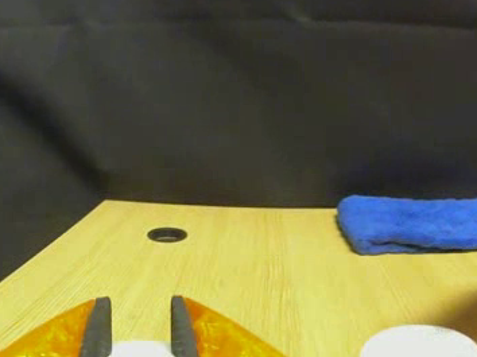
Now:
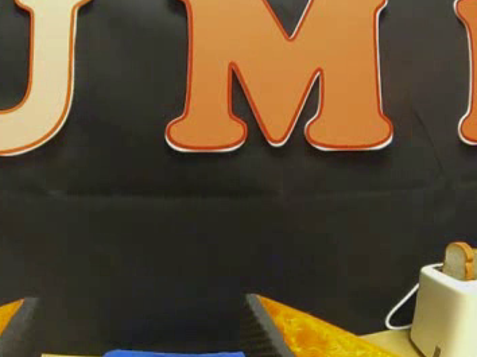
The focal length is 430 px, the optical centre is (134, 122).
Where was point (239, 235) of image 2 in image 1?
[474, 73]
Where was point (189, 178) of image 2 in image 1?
[430, 8]
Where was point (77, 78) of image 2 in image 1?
out of view
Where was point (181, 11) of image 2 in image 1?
out of view
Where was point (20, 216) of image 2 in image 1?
[268, 51]
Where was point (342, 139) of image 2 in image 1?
out of view
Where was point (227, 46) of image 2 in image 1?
out of view
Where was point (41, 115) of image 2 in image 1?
out of view
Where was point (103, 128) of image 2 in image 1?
out of view
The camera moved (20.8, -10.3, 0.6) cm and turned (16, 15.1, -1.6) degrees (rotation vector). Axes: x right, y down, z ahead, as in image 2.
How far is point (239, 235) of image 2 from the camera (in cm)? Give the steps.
In image 1: (474, 73)
Lens distortion: too large to triangulate
Estimated depth ≈ 60.8 cm
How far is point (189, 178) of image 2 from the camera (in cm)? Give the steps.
In image 1: (430, 8)
Lens distortion: too large to triangulate
Estimated depth ≈ 61.9 cm
